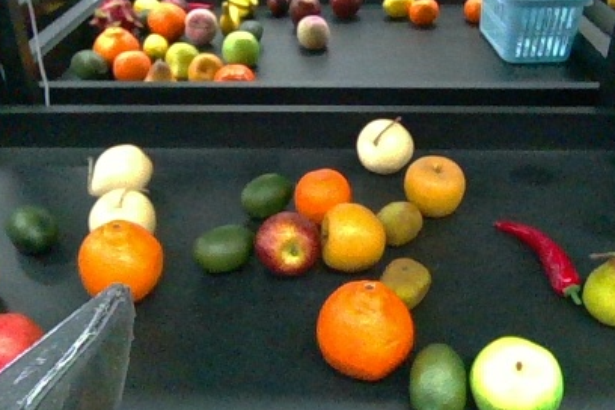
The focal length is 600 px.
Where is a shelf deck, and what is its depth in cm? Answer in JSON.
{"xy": [234, 406], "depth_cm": 59.4}
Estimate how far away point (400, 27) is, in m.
1.690
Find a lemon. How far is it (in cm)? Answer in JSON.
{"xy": [398, 5], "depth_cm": 177.6}
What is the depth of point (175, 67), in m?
1.331
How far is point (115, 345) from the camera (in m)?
0.092
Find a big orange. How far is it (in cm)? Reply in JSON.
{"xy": [365, 329], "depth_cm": 58.5}
